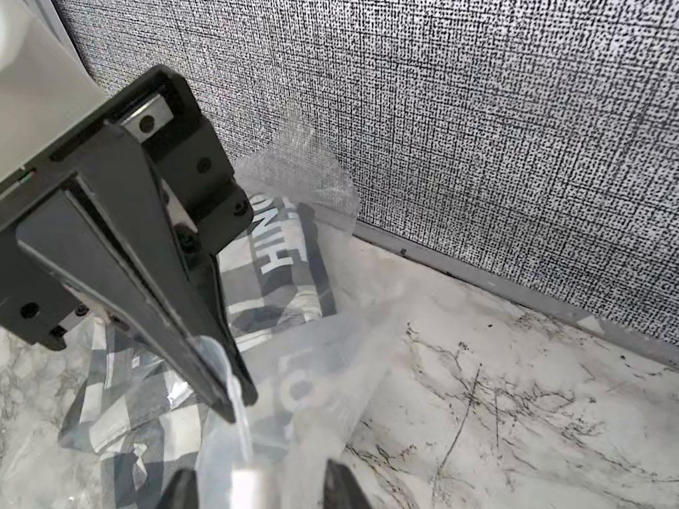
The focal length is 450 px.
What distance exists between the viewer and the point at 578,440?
416mm

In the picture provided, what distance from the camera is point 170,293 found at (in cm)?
11.7

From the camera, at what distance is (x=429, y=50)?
423mm

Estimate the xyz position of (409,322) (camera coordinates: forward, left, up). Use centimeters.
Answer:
(49.1, -6.8, -6.5)

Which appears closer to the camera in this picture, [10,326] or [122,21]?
[10,326]

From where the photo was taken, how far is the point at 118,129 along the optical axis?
131 millimetres

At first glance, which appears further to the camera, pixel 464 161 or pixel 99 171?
pixel 464 161

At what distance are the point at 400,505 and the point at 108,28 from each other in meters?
0.732

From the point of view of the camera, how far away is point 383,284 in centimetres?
52.3

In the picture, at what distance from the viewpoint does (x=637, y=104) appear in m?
0.371

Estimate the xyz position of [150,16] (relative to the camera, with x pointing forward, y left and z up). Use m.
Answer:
(0.588, 0.270, 0.315)

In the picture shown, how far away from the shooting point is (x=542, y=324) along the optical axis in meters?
0.481

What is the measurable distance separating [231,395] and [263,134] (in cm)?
54.3

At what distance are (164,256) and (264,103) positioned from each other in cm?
49.9

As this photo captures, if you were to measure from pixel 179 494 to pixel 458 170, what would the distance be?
45.3 centimetres

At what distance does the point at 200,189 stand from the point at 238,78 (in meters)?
0.462

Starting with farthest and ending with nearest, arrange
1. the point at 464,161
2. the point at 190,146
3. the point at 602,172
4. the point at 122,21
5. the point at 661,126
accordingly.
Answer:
the point at 122,21 > the point at 464,161 > the point at 602,172 > the point at 661,126 > the point at 190,146

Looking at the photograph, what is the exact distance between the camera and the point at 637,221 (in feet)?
1.411

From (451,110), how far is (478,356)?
223mm

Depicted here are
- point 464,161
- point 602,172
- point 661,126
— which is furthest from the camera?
point 464,161

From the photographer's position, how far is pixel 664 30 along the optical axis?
33.1cm

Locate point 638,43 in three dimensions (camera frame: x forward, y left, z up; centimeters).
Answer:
(34.3, -20.0, 13.5)
